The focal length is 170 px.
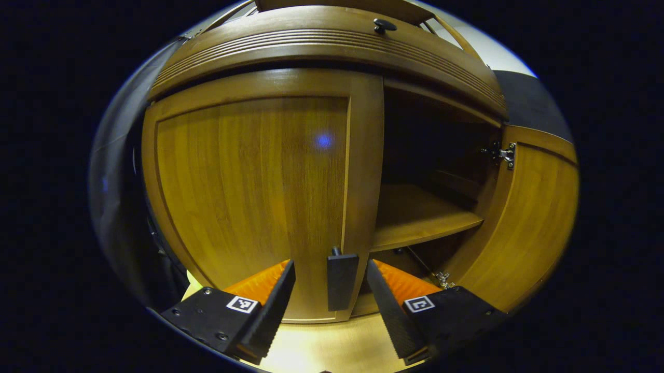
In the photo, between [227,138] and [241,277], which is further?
[241,277]

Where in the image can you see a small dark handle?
[341, 279]

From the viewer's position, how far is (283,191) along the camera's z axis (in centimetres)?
14.7

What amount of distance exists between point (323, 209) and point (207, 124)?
149mm

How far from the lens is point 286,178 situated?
14.3 centimetres

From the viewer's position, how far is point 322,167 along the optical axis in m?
0.145

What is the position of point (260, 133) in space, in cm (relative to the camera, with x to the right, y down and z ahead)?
(-6.0, -5.3, 12.5)

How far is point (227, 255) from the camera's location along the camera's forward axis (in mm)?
161

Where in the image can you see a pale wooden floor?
(332, 342)

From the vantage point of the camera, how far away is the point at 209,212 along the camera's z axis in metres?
0.140

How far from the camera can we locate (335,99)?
124mm

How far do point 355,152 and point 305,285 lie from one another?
21.1cm

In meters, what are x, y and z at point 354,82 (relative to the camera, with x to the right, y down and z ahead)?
(0.020, -0.106, 0.119)

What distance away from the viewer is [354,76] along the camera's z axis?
0.382 ft

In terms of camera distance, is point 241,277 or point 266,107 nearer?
point 266,107

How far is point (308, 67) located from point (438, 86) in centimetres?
14.5

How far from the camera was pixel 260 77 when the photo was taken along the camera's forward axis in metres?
0.104

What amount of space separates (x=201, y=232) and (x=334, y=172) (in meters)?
0.174

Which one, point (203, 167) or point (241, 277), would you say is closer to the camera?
point (203, 167)
